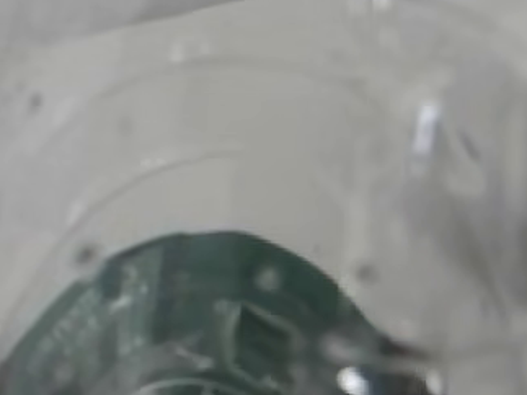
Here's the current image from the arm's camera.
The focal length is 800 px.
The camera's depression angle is 35°.
